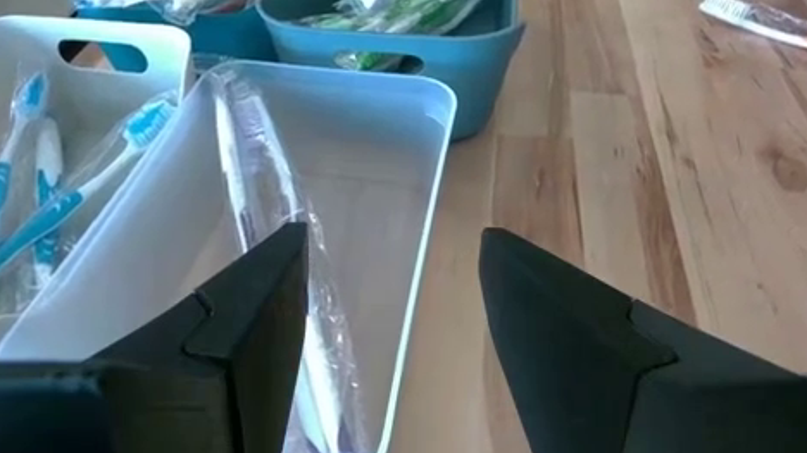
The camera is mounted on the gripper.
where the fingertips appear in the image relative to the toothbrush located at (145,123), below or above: below
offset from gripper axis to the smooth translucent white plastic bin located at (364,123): left 0.2 centimeters / down 2.4 centimeters
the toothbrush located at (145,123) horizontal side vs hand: left
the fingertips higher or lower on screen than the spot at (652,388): higher
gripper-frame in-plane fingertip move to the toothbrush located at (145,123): left 11.1 centimeters / down 2.1 centimeters
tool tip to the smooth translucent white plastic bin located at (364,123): 18.5 centimeters
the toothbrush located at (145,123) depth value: 27.8 centimeters
